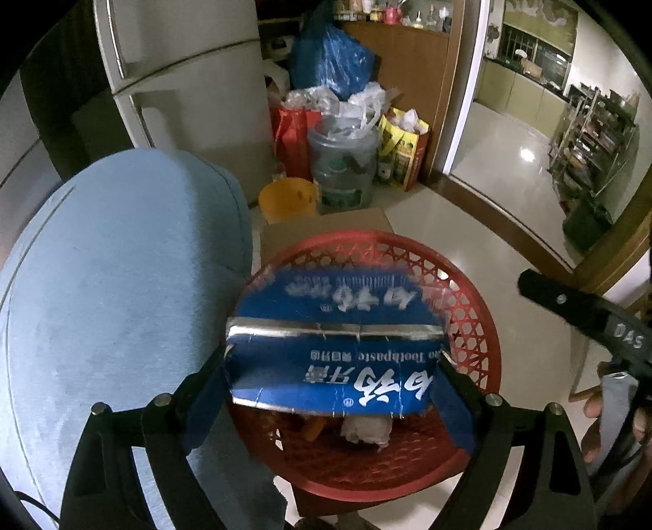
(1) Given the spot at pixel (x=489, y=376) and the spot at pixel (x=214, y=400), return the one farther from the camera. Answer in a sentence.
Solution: Given the spot at pixel (x=489, y=376) and the spot at pixel (x=214, y=400), the farther one from the lens is the spot at pixel (x=489, y=376).
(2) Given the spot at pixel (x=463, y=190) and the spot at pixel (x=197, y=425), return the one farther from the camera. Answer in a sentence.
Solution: Given the spot at pixel (x=463, y=190) and the spot at pixel (x=197, y=425), the farther one from the lens is the spot at pixel (x=463, y=190).
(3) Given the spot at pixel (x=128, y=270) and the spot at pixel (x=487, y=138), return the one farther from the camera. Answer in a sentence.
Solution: Given the spot at pixel (x=128, y=270) and the spot at pixel (x=487, y=138), the farther one from the lens is the spot at pixel (x=487, y=138).
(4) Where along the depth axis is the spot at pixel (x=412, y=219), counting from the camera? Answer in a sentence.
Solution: The estimated depth of the spot at pixel (x=412, y=219) from the camera is 40.6 inches.
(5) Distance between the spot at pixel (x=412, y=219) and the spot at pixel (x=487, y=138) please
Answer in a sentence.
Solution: Going straight from the spot at pixel (x=412, y=219) to the spot at pixel (x=487, y=138) covers 55.2 inches.
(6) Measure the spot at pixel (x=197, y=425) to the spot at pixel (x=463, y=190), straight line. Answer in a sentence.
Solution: As the crow flies, the spot at pixel (x=197, y=425) to the spot at pixel (x=463, y=190) is 57.0 inches.
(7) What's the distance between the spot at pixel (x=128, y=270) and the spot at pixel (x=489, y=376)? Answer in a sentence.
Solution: In the real scene, the spot at pixel (x=128, y=270) and the spot at pixel (x=489, y=376) are separated by 12.5 inches, point to point.
